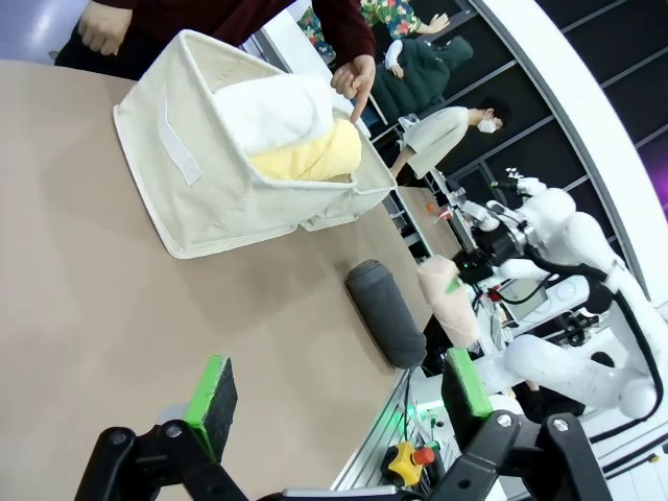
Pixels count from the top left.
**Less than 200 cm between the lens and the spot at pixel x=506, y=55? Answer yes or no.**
No

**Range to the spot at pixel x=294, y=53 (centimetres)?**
130.7

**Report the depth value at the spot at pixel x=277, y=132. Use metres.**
0.407

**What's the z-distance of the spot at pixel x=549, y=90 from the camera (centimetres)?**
325.9

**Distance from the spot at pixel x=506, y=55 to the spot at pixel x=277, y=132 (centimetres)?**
416.7

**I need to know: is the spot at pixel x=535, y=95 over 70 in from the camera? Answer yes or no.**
Yes

